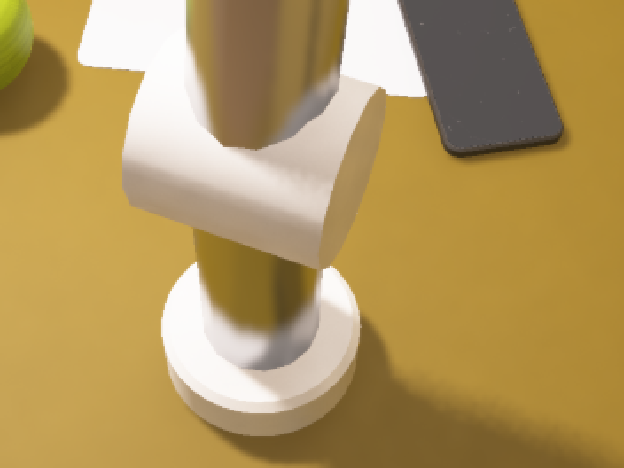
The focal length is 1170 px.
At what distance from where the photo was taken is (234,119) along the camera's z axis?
1.383ft

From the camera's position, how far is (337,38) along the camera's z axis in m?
0.413

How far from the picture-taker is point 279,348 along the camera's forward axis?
0.551 meters

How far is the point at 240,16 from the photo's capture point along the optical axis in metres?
0.389

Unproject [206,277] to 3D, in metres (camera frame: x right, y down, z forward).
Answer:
(-0.047, 0.019, 0.517)

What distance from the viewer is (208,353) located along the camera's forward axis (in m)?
0.571

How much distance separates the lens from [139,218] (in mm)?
657

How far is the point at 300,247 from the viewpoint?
441mm

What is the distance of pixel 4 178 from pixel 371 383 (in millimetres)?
245

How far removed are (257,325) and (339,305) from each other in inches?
2.77

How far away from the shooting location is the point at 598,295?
636 mm

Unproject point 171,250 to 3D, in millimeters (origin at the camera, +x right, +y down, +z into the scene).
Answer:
(-78, 9, 645)

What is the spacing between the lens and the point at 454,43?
0.723 m

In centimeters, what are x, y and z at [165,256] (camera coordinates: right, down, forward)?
(-8.1, 1.2, 64.3)
